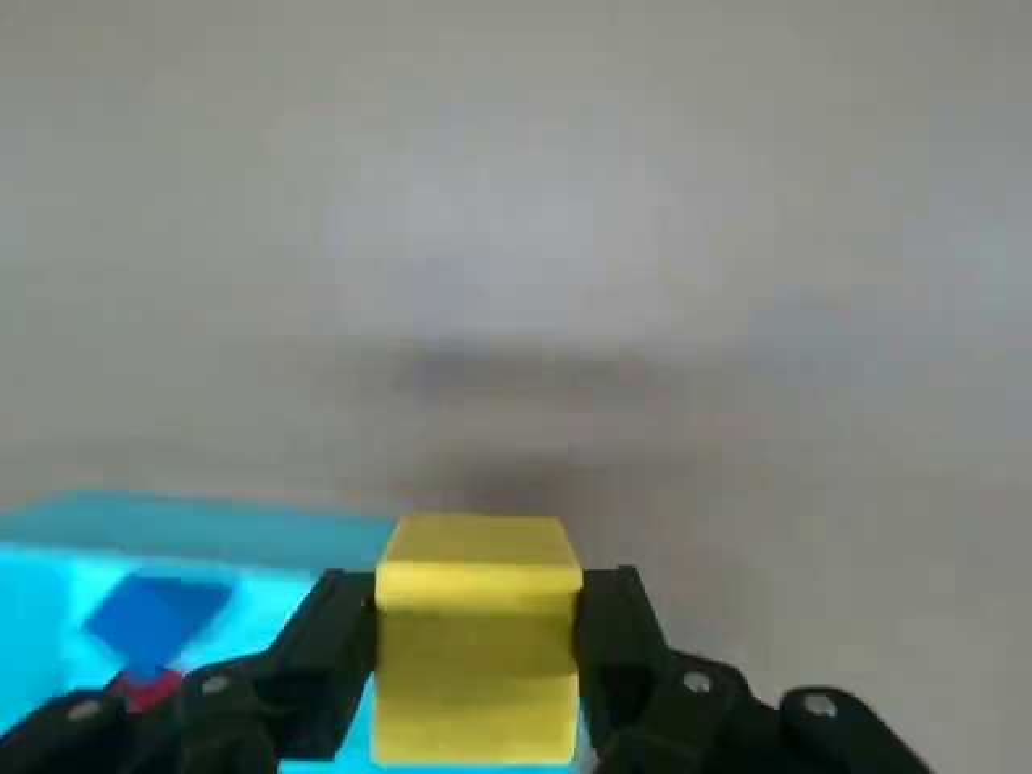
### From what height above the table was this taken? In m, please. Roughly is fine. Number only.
0.36

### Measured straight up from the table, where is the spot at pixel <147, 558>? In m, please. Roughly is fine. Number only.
0.09

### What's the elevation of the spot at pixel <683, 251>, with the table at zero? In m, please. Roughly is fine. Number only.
0.00

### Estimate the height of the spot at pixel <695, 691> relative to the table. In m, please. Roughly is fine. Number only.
0.28

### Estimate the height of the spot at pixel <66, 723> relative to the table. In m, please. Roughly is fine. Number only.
0.28

